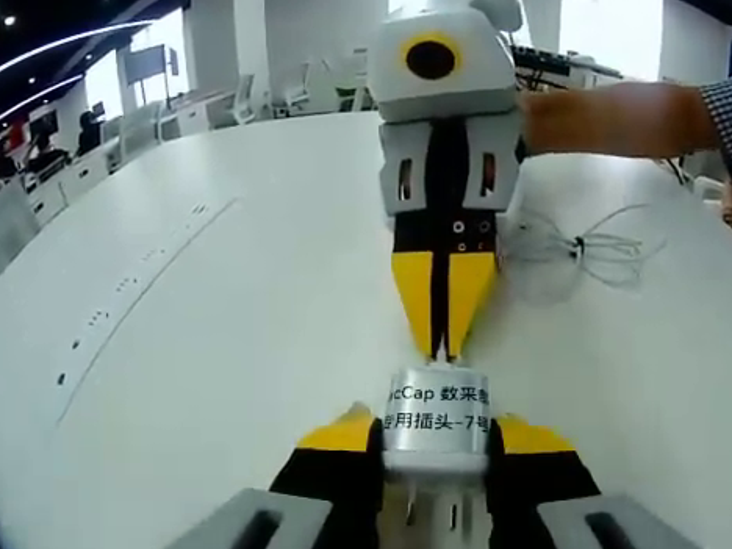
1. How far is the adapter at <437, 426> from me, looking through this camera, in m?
0.095 metres
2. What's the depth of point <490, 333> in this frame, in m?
0.166 metres
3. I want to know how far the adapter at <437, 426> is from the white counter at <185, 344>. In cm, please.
16.6 centimetres
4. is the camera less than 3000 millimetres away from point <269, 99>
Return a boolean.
false
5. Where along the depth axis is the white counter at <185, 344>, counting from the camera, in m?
0.187 metres
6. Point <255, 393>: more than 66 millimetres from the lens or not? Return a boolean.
true
